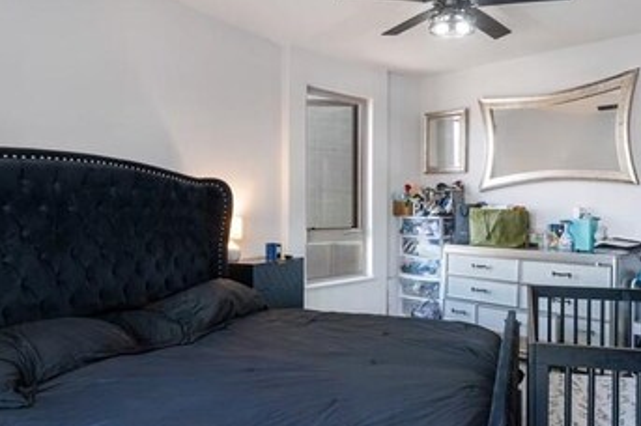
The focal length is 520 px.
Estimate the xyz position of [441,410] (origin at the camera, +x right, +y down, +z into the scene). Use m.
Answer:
(0.42, 0.67, 1.73)

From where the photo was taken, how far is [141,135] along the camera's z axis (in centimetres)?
350

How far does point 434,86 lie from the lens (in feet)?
17.6

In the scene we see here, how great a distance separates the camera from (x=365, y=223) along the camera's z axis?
5.24 m

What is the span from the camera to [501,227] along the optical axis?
14.3ft

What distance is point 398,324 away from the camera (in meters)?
2.98

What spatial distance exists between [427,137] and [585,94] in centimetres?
173

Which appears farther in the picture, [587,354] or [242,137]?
[242,137]

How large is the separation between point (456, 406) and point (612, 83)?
3369mm

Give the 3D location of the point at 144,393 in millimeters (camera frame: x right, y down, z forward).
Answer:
(-640, 681, 2110)

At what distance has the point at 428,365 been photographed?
2.26 metres

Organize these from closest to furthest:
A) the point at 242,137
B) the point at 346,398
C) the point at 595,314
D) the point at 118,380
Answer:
the point at 346,398, the point at 118,380, the point at 595,314, the point at 242,137

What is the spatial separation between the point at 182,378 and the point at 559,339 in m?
2.00

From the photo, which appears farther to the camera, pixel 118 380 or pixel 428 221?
pixel 428 221

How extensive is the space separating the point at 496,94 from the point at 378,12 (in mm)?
1768

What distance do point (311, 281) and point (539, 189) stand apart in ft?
7.43

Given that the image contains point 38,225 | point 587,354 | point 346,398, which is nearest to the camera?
point 587,354

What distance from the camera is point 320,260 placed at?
5027mm

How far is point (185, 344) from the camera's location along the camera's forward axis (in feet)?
9.26

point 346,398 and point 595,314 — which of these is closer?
point 346,398

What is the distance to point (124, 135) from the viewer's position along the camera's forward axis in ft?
11.2

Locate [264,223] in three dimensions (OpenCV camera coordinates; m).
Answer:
(-0.42, 0.08, 4.42)

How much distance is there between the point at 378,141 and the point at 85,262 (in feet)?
10.0
